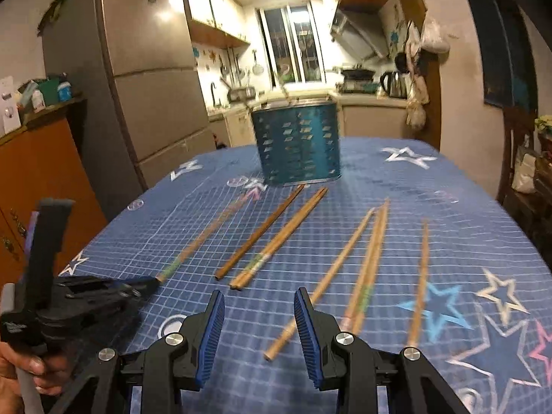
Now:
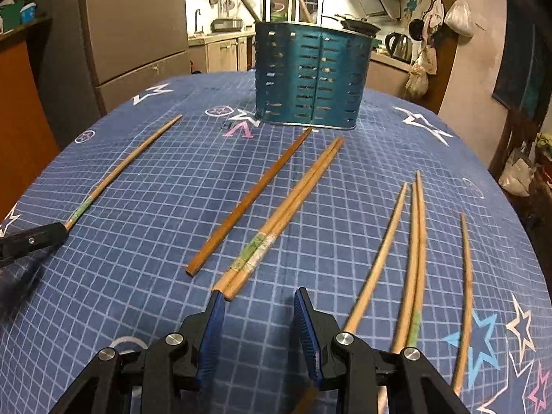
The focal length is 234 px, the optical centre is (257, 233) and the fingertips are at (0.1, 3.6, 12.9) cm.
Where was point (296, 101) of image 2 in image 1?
[288, 167]
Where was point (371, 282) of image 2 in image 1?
[331, 273]
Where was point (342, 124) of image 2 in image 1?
[328, 176]
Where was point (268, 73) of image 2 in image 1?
[265, 150]
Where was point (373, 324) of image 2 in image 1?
[331, 297]
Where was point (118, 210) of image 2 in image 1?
[171, 251]
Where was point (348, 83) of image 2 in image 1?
[324, 144]
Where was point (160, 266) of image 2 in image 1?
[200, 277]
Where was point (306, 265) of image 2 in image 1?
[290, 268]
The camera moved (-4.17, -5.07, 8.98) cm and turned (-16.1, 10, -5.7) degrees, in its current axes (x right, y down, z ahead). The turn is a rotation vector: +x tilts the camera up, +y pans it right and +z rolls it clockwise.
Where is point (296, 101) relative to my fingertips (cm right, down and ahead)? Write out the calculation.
Match in image 1: (288, 167)
Lens distortion: too large to triangulate
Estimated depth ~ 25.4 cm
Right of the camera ~ 4.8 cm
Down from the camera ~ -16.4 cm
Offset = (right, down, depth) - fingertips = (4.8, -16.4, 25.4) - (0.1, 3.6, 12.9) = (4.7, -20.0, 12.5) cm
Between the fingers? no
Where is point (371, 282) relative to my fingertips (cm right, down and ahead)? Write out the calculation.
Match in image 1: (331, 273)
Lens distortion: too large to triangulate
Estimated depth ~ 13.3 cm
Right of the camera ~ 7.2 cm
Down from the camera ~ 3.1 cm
Offset = (right, down, depth) - fingertips = (7.2, 3.1, 13.3) - (0.1, 3.6, 12.9) = (7.1, -0.5, 0.4) cm
Between the fingers? no
